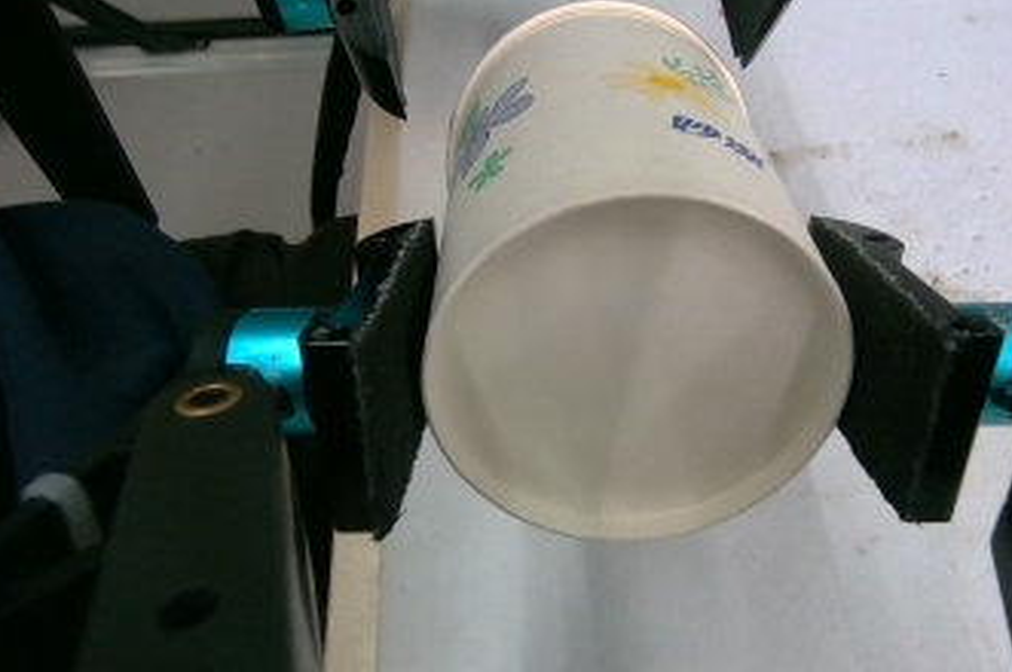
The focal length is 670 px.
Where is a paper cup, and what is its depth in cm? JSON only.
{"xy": [637, 349], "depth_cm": 8.2}
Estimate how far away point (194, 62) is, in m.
1.331
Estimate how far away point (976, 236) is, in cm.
22.1
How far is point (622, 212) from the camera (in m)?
0.073
